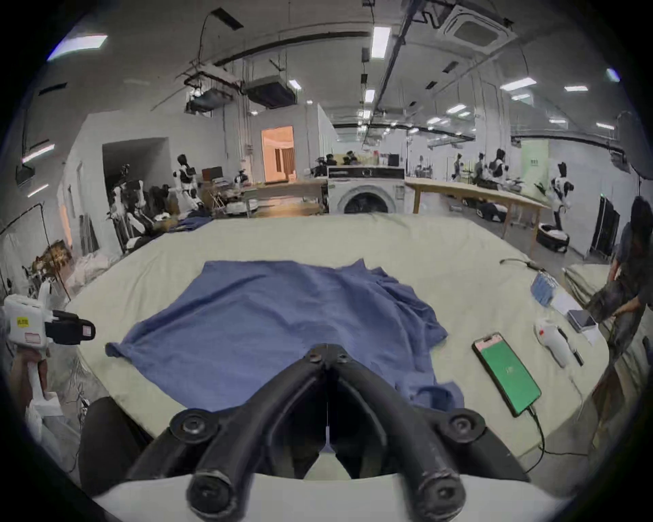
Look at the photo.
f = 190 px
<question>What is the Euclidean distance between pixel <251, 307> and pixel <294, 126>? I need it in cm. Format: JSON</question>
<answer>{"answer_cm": 658.1}</answer>
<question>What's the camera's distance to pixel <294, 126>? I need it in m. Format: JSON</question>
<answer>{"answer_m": 5.181}</answer>
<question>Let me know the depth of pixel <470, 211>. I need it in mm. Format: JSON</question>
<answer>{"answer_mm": 3670}</answer>
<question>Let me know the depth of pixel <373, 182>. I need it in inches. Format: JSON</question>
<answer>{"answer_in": 52.1}</answer>
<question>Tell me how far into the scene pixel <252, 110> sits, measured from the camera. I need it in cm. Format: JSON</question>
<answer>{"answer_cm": 486.4}</answer>
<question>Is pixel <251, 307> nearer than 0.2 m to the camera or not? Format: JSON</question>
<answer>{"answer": false}</answer>
